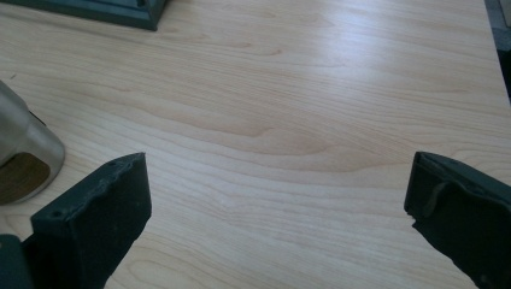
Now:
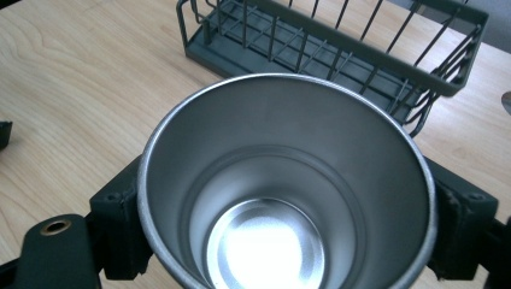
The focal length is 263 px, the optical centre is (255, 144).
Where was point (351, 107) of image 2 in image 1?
out of view
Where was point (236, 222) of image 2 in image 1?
out of view
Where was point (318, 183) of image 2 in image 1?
out of view
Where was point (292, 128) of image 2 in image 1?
out of view
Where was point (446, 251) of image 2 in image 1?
on the gripper
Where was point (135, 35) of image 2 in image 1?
out of view
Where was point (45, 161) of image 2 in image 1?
out of view
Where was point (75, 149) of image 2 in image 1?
out of view
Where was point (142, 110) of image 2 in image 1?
out of view
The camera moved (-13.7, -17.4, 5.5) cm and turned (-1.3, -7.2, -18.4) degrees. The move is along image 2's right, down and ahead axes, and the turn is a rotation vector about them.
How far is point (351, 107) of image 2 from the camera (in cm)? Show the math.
Match in image 1: out of view, so can't triangulate
Estimated depth ≈ 7.9 cm
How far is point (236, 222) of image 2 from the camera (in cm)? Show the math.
Match in image 1: out of view, so can't triangulate
Estimated depth ≈ 13.3 cm
